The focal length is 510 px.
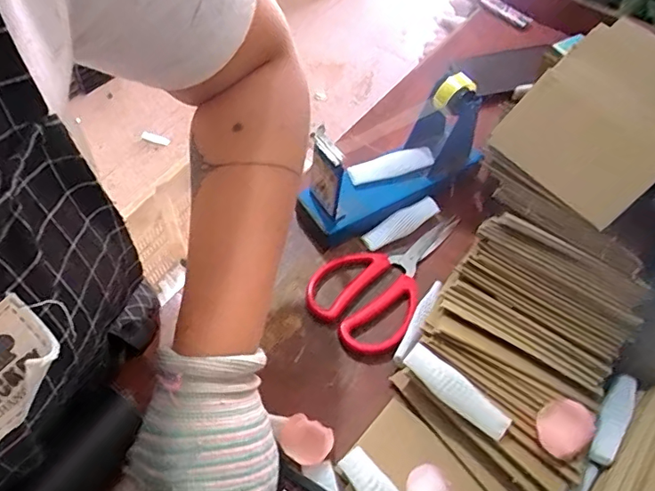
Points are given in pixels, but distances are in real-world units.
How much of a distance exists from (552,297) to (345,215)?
19.8 cm

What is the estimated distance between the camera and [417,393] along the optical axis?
0.429 metres

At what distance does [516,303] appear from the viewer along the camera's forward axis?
1.484 ft

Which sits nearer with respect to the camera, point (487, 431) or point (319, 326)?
point (487, 431)

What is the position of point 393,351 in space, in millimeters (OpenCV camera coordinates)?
(57, 92, 448)

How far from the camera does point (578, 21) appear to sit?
0.741 metres

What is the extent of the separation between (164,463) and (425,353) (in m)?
0.234

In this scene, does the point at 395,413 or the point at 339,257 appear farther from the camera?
the point at 339,257

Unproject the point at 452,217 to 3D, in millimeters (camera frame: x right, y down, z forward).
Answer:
(131, -30, 549)

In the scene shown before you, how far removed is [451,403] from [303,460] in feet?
0.414

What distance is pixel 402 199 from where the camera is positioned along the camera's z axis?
0.535 m

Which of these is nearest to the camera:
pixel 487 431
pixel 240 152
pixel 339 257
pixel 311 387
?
pixel 240 152

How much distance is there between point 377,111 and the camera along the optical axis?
667 mm

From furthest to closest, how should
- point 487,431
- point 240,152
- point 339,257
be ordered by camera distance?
1. point 339,257
2. point 487,431
3. point 240,152

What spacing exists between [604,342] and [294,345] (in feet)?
0.849

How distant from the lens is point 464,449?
0.414m

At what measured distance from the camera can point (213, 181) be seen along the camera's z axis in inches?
11.69

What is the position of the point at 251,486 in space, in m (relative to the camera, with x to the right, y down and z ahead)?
(-0.039, 0.122, 0.256)

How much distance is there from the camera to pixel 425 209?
54.0cm

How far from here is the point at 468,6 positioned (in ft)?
2.872

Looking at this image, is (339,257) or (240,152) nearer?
(240,152)

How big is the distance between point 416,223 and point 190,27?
1.115 ft

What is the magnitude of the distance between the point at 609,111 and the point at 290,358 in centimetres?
37.9
